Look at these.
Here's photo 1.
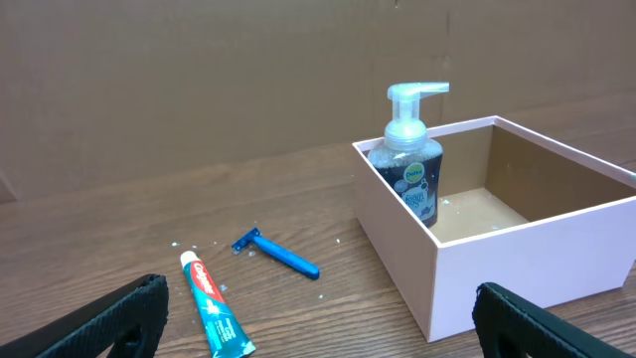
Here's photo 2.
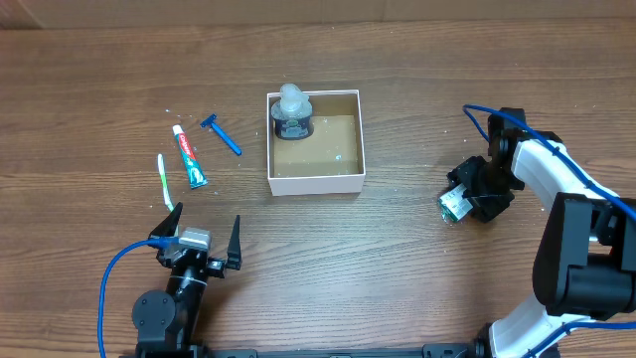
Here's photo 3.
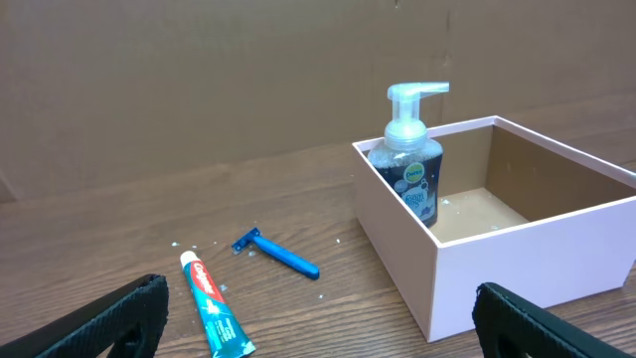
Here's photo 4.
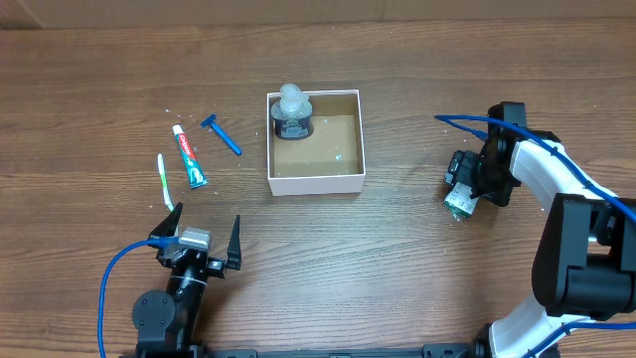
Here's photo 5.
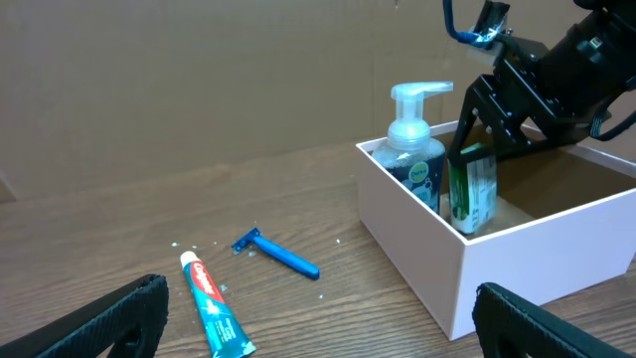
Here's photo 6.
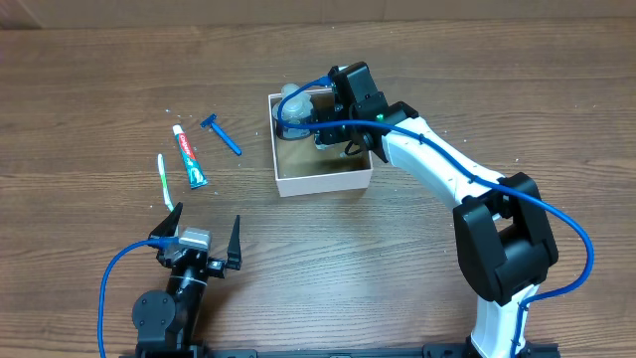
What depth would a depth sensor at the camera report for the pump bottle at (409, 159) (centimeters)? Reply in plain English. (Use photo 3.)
It's about 32.8 centimeters away.
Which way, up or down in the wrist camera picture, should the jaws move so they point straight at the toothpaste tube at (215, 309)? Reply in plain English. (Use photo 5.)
Camera frame says down.
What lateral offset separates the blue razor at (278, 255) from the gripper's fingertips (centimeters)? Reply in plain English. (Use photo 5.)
Roughly 4.4 centimeters left.
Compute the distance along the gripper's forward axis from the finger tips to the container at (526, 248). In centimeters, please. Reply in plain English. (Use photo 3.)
Looks like 11.1 centimeters.
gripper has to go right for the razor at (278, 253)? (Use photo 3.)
No.
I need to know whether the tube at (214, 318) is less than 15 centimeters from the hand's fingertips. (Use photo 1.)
No.
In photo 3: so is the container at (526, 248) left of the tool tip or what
No.
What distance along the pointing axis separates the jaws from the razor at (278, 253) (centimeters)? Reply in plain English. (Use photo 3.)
Something like 21.1 centimeters.
